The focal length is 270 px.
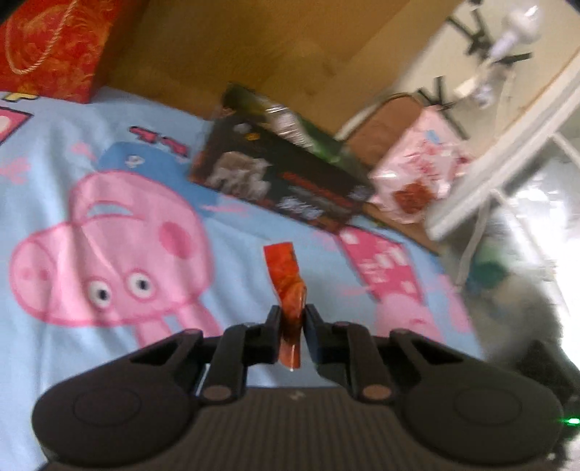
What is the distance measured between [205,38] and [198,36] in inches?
0.42

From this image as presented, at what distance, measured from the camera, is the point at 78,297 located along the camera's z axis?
120 mm

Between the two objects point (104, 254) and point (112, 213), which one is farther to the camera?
point (112, 213)

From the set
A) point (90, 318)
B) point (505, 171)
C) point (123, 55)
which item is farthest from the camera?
point (505, 171)

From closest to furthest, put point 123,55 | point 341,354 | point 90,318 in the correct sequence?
point 341,354 < point 90,318 < point 123,55

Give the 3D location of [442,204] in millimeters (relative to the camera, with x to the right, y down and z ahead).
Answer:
(420, -128, 695)

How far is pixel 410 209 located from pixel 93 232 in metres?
0.532

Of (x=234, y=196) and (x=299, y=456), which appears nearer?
(x=299, y=456)

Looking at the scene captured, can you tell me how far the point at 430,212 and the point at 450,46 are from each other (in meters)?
0.482

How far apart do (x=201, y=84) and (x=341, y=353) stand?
0.408 meters

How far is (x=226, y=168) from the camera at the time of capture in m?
0.241

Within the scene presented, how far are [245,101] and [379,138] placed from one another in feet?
0.955

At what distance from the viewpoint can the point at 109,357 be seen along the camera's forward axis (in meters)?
0.115

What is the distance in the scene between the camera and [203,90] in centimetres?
34.4

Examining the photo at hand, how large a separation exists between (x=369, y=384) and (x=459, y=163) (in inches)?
23.33

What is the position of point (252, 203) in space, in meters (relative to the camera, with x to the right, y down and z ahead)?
(-0.047, -0.048, 0.278)

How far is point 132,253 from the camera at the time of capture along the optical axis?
16.3cm

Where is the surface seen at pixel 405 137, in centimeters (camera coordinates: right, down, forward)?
(20.0, -20.8, 44.2)

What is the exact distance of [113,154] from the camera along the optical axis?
0.649ft

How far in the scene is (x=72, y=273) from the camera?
0.407 feet

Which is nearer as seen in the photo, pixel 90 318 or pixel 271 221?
pixel 90 318

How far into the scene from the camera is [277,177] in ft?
0.855

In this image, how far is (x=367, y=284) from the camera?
31.8 cm
